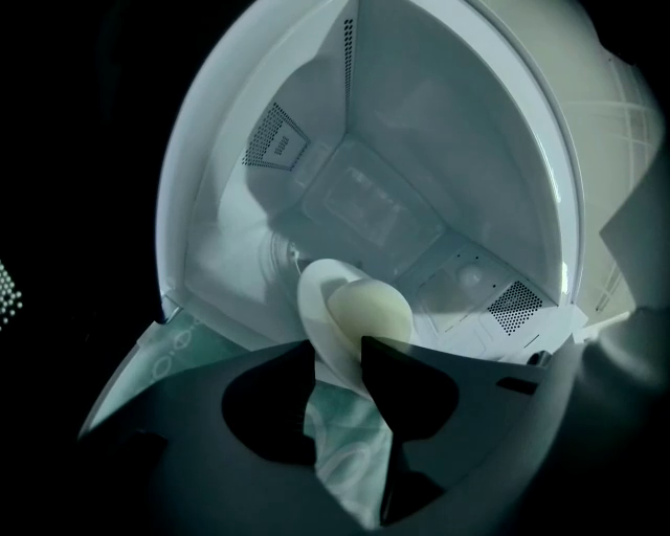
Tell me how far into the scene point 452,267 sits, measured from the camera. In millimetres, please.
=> 247
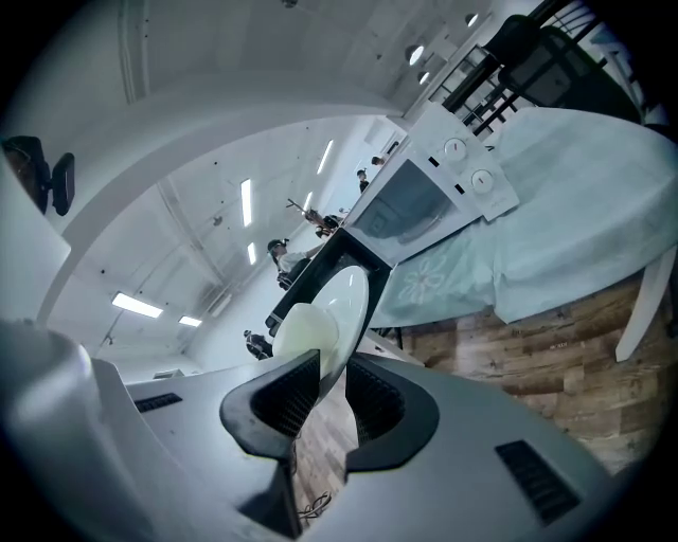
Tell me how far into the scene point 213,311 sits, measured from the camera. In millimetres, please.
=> 4461
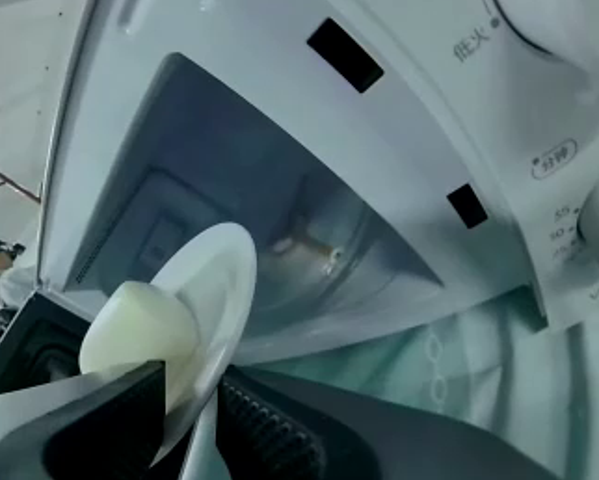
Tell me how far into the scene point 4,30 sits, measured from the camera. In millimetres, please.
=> 1500
